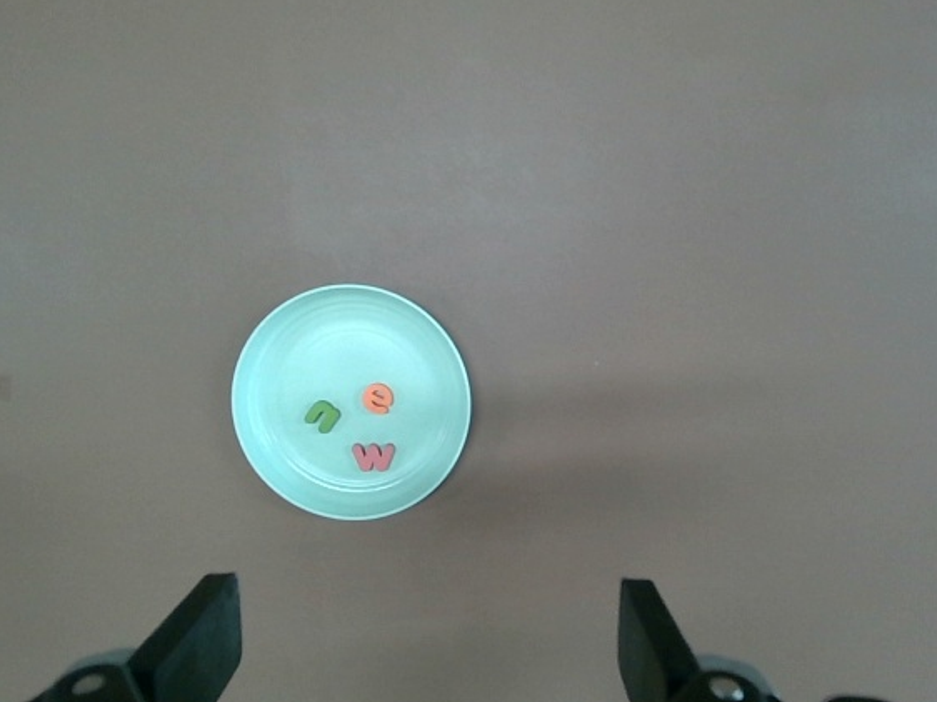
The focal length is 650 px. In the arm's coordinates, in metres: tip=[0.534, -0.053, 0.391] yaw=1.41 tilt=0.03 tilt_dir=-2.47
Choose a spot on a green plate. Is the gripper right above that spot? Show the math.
Green plate: at (350, 402)
Going straight down, the gripper lands at: (471, 382)
Gap right in the image ≈ -0.103 m
Gap up in the image ≈ -0.016 m
Image right, in the arm's axes = (cos(yaw), sin(yaw)) = (cos(1.41), sin(1.41)) = (0.160, 0.987)
Image up, in the arm's axes = (-sin(yaw), cos(yaw)) = (-0.987, 0.160)
Move = gap right × image right + gap up × image up = -0.103 × (0.160, 0.987) + (-0.016) × (-0.987, 0.160) = (-0.001, -0.104) m
New position = tip + move = (0.534, -0.053) + (-0.001, -0.104) = (0.533, -0.157) m
Distance to move = √((-0.001)² + (-0.104)²) = 0.104 m
Lined up (within 0.02 m)? 0.104 ≥ 0.02, so no
